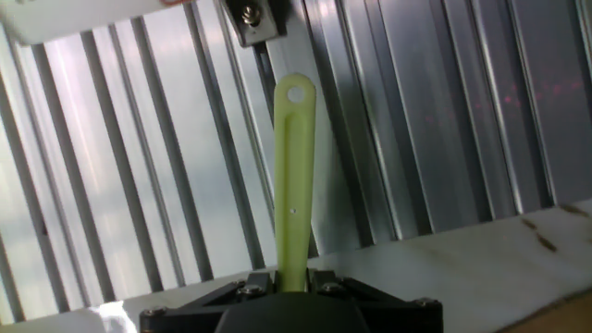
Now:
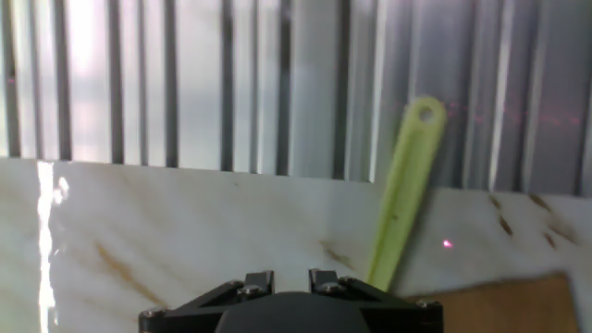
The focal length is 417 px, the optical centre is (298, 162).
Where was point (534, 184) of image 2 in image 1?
[561, 192]
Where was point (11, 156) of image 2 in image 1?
[61, 312]
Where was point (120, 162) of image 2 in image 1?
[160, 289]
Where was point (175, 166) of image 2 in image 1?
[210, 277]
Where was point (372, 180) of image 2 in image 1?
[400, 237]
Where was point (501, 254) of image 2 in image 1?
[553, 273]
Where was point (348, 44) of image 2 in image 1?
[334, 118]
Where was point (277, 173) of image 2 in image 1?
[306, 255]
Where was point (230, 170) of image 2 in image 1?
[262, 265]
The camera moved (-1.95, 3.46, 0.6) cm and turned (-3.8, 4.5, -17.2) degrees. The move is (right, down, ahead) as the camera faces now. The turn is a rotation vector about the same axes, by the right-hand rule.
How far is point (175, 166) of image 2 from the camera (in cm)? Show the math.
In image 1: (210, 277)
Lens distortion: small
Without the rotation = (210, 277) rotated by (3.8, -4.5, 17.2) degrees = (151, 214)
Disparity in y = 214 − 166 = 48 px
Pixels from centre = 214 − 162 = 52 px
Depth = (focal length × move down − pixels from centre × move ahead) / disparity = (417 × 3.46 − 52 × 0.6) / 48 = (1442.82 − 31.2) / 48 = 1411.62 / 48 = 29.4 cm
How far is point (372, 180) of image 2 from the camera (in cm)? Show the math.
In image 1: (400, 237)
Lens distortion: small
Without the rotation = (400, 237) rotated by (3.8, -4.5, 17.2) degrees = (344, 230)
Disparity in y = 230 − 180 = 50 px
Pixels from centre = 230 − 162 = 68 px
Depth = (focal length × move down − pixels from centre × move ahead) / disparity = (417 × 3.46 − 68 × 0.6) / 50 = (1442.82 − 40.8) / 50 = 1402.02 / 50 = 28.0 cm
